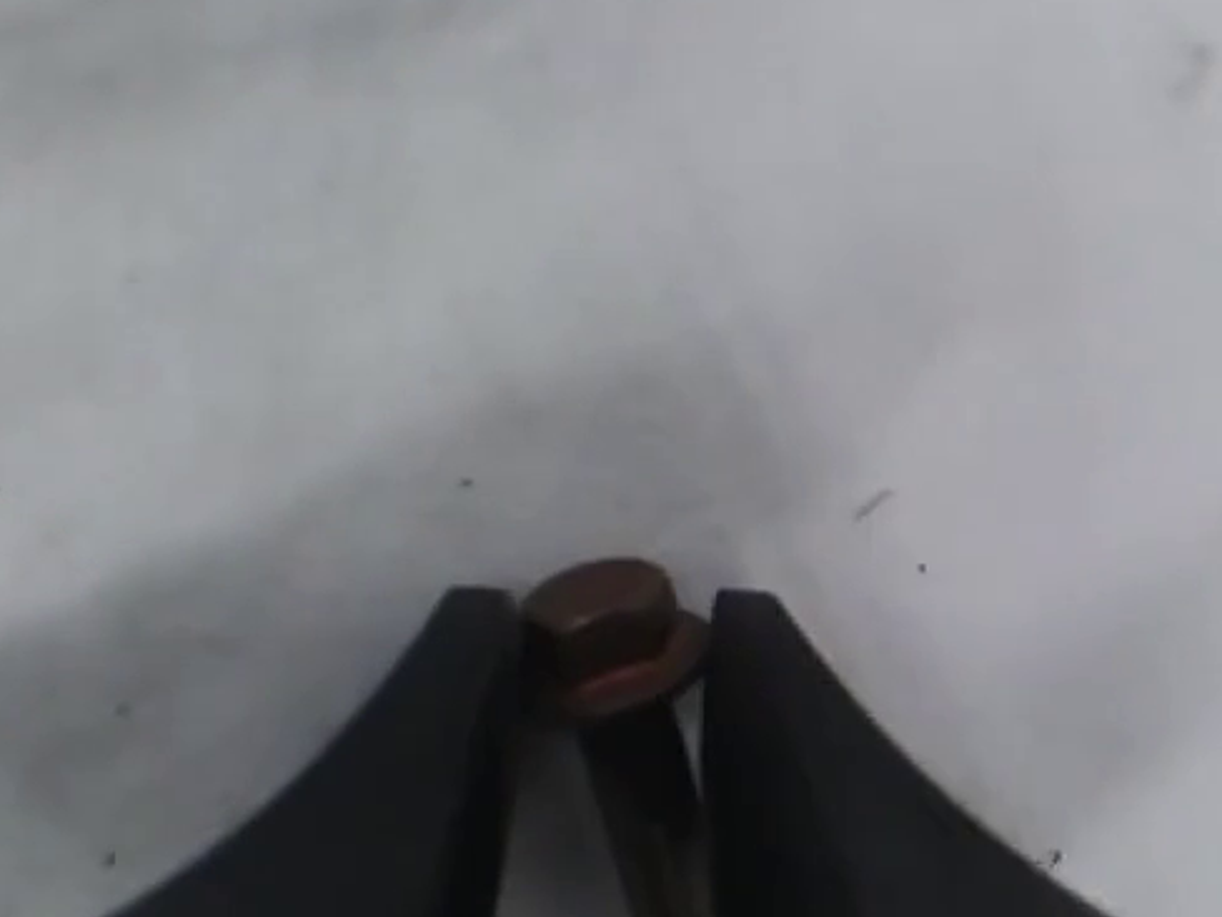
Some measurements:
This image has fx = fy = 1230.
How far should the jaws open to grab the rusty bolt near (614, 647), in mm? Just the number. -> 16
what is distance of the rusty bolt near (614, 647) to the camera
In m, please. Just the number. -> 0.111
